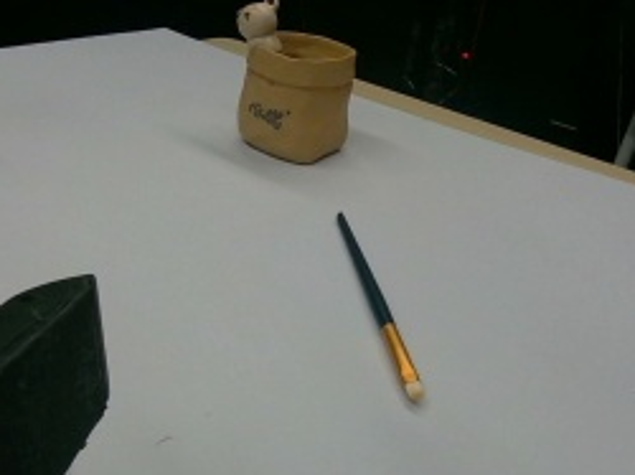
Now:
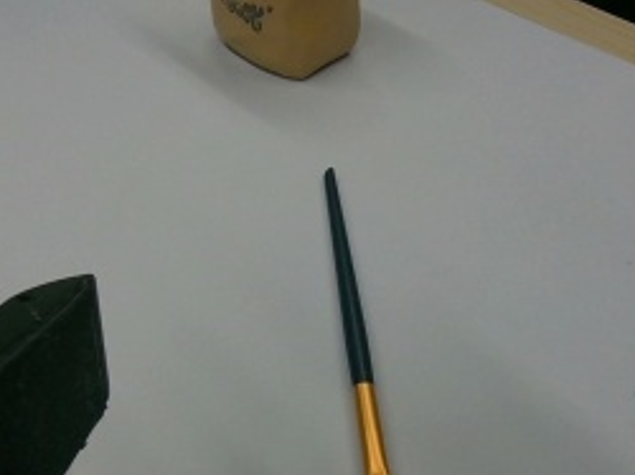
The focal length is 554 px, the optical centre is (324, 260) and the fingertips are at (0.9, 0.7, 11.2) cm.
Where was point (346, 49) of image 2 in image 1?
[338, 146]
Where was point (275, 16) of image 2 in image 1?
[292, 117]
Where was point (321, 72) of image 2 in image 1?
[322, 160]
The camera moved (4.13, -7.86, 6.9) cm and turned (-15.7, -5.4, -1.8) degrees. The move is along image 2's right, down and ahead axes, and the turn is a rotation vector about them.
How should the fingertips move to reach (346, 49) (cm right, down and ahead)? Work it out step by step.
Same point in image 1: (338, 146)
Lens distortion: small
Without the rotation = (338, 146) rotated by (15.7, 5.4, 1.8) degrees = (402, -27)
Parallax in y = -27 - 49 = -76 px
Pixels from centre = -27 - 260 = -287 px
Depth = (focal length * move down - pixels from centre * move ahead) / parallax = (554 * (-7.86) - (-287) * 6.9) / (-76) = (-4354.44 - (-1980.3)) / (-76) = -2374.14 / (-76) = 31.2 cm
Right of the camera = (x - centre x) * depth / focal length = (346 - 324) * 31.2 / 554 = 1.2 cm
Down from the camera = (y - centre y) * depth / focal length = (49 - 260) * 31.2 / 554 = -11.9 cm
From the fingertips = (right, down, depth) - fingertips = (1.2, -11.9, 31.2) - (0.9, 0.7, 11.2) = (0.3, -12.6, 20.0) cm
Between the fingers? no
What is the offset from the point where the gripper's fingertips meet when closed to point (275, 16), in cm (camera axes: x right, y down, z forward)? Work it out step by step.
Same point in image 1: (292, 117)
Lens distortion: small
Without the rotation = (292, 117) rotated by (15.7, 5.4, 1.8) degrees = (352, -62)
Parallax in y = -62 - 16 = -78 px
Pixels from centre = -62 - 260 = -322 px
Depth = (focal length * move down - pixels from centre * move ahead) / parallax = (554 * (-7.86) - (-322) * 6.9) / (-78) = (-4354.44 - (-2221.8)) / (-78) = -2132.64 / (-78) = 27.3 cm
Right of the camera = (x - centre x) * depth / focal length = (275 - 324) * 27.3 / 554 = -2.4 cm
Down from the camera = (y - centre y) * depth / focal length = (16 - 260) * 27.3 / 554 = -12.0 cm
From the fingertips = (right, down, depth) - fingertips = (-2.4, -12.0, 27.3) - (0.9, 0.7, 11.2) = (-3.3, -12.7, 16.1) cm
Between the fingers? no
